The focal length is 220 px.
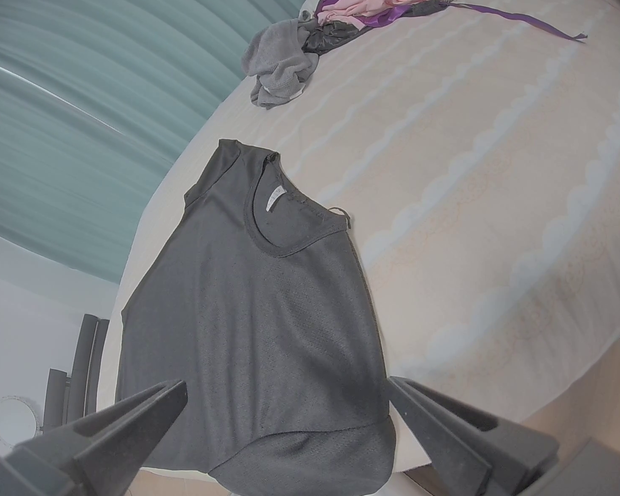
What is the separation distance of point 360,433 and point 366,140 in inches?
9.26

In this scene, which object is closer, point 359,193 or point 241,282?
point 359,193

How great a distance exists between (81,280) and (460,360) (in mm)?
2901

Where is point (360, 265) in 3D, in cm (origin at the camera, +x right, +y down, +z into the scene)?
(3.6, 1.2, 15.3)

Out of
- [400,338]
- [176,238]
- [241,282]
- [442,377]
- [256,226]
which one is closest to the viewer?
[442,377]

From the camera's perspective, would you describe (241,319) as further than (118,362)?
No

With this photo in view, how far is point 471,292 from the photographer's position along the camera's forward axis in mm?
104

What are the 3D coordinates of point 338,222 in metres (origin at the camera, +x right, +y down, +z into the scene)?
(0.023, -0.020, 0.175)

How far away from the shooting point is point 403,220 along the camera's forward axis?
14.9cm

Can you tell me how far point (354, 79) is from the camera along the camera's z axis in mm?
278

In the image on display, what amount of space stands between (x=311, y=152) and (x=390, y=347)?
0.223m

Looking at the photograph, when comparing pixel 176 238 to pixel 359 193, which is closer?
pixel 359 193

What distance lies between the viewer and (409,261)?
13.4cm

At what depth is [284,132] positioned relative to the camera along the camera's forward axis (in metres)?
0.326

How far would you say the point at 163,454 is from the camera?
16.2 cm

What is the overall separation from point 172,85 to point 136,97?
256 mm

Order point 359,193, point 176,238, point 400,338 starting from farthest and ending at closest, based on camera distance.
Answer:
1. point 176,238
2. point 359,193
3. point 400,338

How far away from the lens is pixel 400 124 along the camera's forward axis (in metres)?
0.189

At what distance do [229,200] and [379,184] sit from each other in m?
0.223

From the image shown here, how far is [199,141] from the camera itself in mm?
885

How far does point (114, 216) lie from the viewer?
148.2 centimetres

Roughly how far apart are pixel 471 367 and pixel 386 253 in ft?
0.278

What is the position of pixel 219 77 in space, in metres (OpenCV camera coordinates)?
(-0.549, -1.145, 1.175)
